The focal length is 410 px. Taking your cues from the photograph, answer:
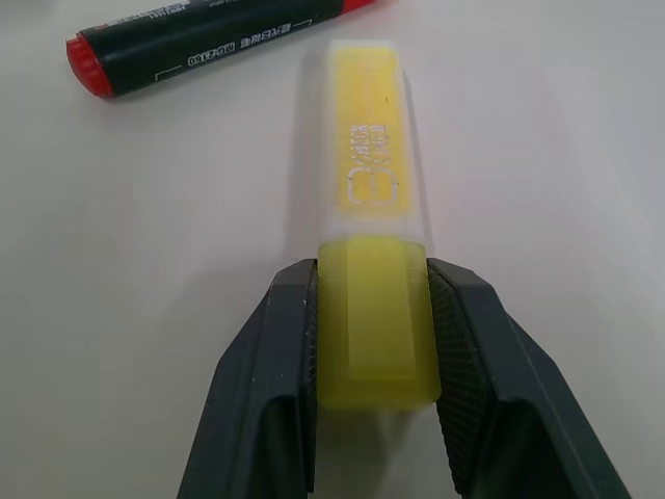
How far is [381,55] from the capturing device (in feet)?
0.403

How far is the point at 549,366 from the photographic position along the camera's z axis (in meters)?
0.062

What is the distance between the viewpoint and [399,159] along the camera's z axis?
101mm

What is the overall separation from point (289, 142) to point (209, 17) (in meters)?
0.046

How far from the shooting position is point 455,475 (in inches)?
2.77

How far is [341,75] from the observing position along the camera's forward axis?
4.61 inches

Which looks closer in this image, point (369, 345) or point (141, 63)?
point (369, 345)

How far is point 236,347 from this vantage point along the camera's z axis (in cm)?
6.6

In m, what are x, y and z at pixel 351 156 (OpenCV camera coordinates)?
(0.006, -0.023, 0.101)

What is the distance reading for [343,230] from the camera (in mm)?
91

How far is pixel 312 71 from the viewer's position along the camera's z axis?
13.6cm

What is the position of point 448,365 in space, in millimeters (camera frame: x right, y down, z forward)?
(21, 20, 72)

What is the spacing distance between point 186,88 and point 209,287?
2.74 inches

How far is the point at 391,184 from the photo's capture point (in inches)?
3.80

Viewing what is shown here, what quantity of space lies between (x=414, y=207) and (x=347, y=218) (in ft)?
0.052

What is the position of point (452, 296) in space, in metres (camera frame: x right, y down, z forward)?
(0.023, 0.009, 0.074)

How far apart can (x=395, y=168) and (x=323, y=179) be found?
0.018 meters

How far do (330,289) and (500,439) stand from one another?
0.130ft

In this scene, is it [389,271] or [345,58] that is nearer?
[389,271]
